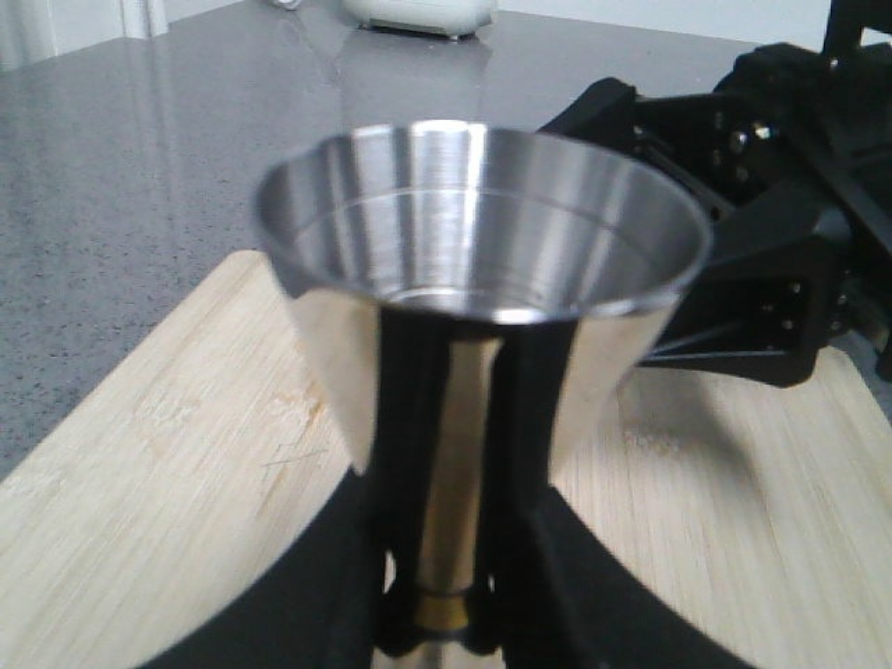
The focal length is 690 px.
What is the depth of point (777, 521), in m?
0.21
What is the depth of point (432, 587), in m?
0.09
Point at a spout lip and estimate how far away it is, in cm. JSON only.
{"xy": [296, 166], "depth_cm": 8.0}
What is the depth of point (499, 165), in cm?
9.2
